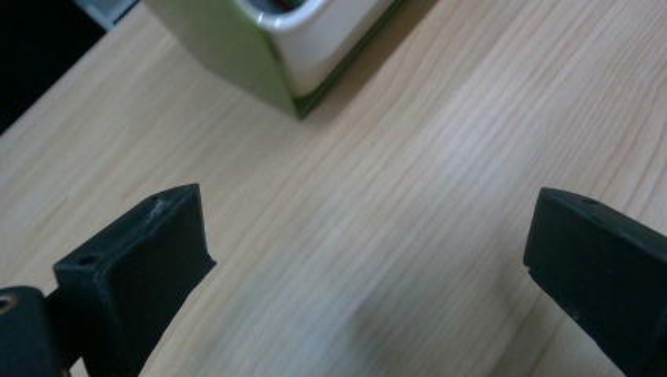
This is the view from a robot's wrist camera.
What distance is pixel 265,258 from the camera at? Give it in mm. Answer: 153 millimetres
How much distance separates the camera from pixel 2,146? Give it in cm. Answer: 34.2 centimetres
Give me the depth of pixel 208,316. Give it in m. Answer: 0.151 metres
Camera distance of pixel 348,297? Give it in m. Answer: 0.129 metres
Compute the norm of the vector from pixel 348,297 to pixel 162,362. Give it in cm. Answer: 9.0 centimetres
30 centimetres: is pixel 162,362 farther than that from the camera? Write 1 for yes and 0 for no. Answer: 0
